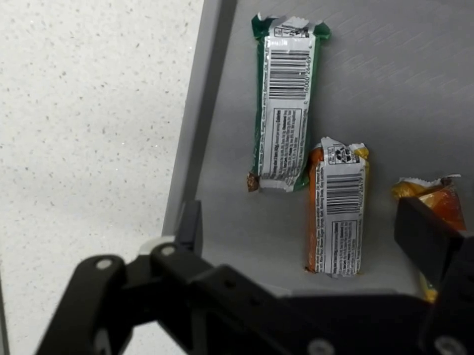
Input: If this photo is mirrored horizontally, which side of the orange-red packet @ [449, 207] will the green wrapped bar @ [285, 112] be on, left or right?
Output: Right.
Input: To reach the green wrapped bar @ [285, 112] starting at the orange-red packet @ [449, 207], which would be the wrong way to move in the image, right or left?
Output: Right.
